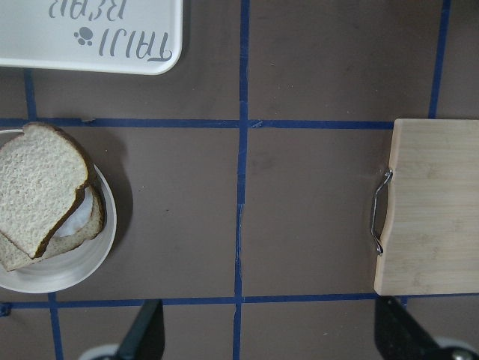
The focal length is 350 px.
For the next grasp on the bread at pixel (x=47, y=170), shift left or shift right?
Left
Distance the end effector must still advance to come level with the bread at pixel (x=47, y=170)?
21.9 centimeters
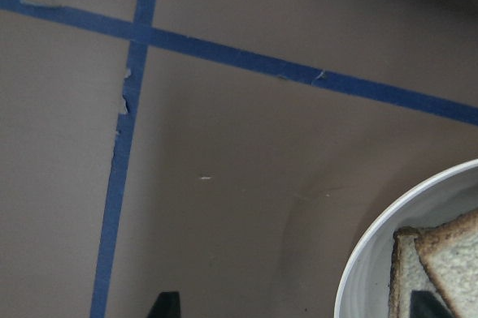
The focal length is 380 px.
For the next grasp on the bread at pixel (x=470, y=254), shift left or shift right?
Right
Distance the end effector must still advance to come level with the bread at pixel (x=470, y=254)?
5.0 centimeters
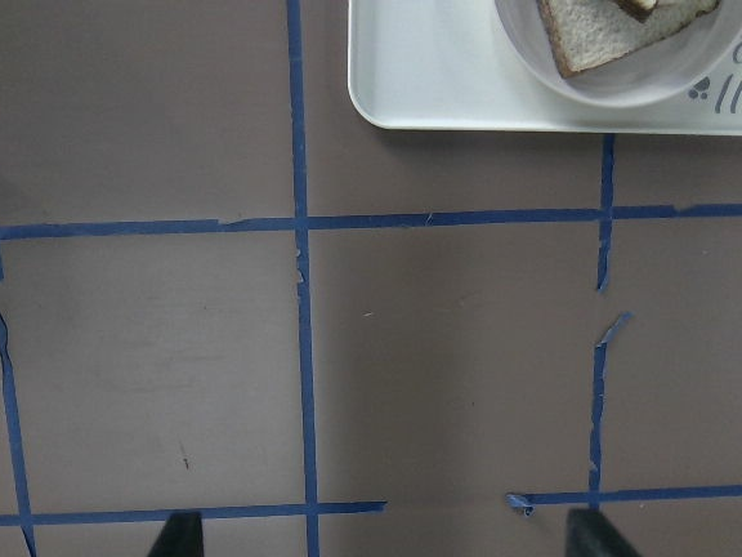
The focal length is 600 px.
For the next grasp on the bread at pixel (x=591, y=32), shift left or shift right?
Right
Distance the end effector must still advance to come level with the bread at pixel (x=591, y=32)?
30.2 centimeters
